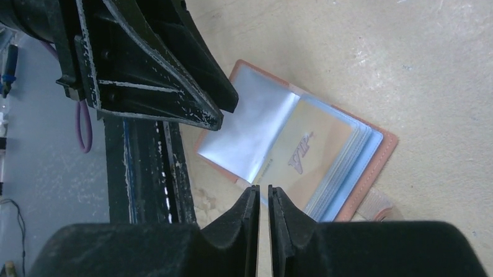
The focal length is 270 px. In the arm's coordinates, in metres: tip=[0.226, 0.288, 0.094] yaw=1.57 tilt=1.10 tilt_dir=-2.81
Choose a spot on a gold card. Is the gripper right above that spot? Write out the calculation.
Gold card: at (314, 136)
Spot straight below the gripper: (263, 198)
Gap right in the picture ≈ 0.006 m
Gap up in the picture ≈ 0.048 m
Picture right, in the arm's axes = (cos(yaw), sin(yaw)) = (cos(1.57), sin(1.57)) = (0.001, 1.000)
Picture up, in the arm's axes = (-sin(yaw), cos(yaw)) = (-1.000, 0.001)
Move = gap right * picture right + gap up * picture up = 0.006 * (0.001, 1.000) + 0.048 * (-1.000, 0.001) = (-0.048, 0.006) m
Target = tip + move = (0.226, 0.288) + (-0.048, 0.006) = (0.178, 0.294) m
Distance to move = sqrt((-0.048)^2 + 0.006^2) = 0.048 m
Lined up (within 0.02 m)? 0.048 >= 0.02, so no
